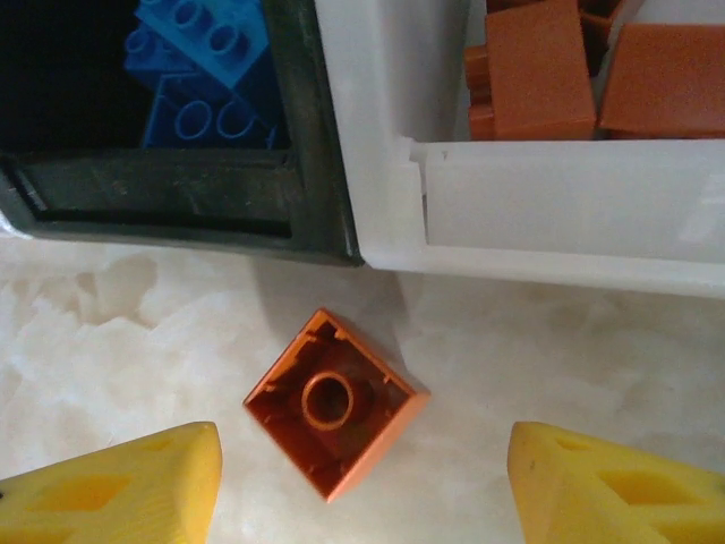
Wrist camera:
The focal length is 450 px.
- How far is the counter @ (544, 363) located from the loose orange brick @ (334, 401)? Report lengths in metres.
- 0.053 metres
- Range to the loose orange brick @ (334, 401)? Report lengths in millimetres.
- 111 millimetres
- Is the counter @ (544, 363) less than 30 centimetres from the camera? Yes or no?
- Yes
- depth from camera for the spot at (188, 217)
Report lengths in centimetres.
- 11.5 centimetres
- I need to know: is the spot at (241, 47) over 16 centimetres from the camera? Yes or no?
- No
